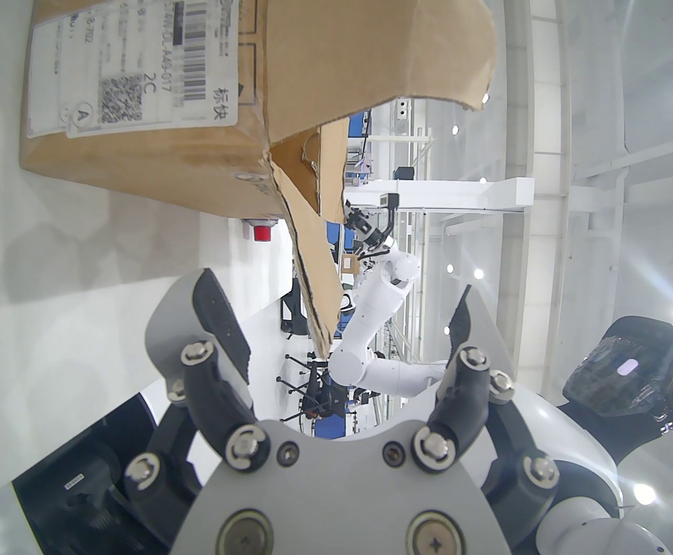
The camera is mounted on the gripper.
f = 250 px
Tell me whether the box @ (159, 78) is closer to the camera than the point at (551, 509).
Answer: Yes.
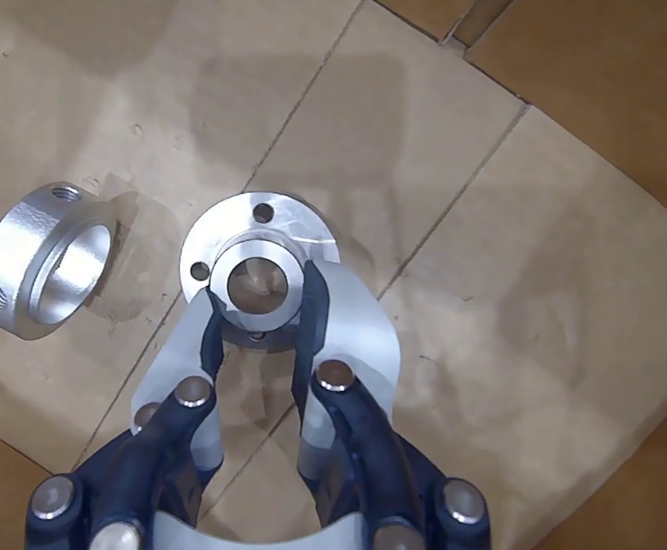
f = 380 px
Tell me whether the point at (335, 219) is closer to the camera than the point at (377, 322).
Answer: No.
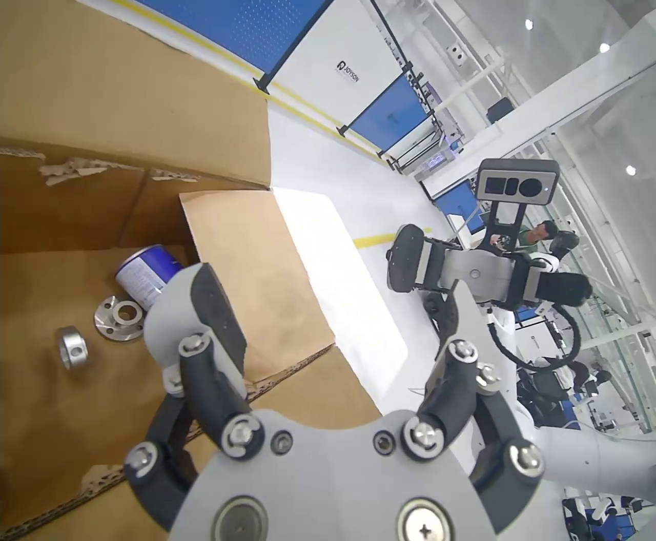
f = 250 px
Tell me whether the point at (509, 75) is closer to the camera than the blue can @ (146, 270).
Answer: No.
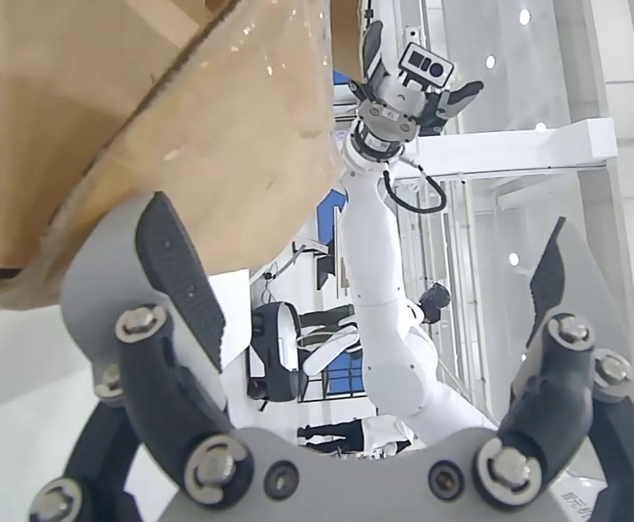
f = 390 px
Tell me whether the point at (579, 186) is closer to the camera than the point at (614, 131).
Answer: No.
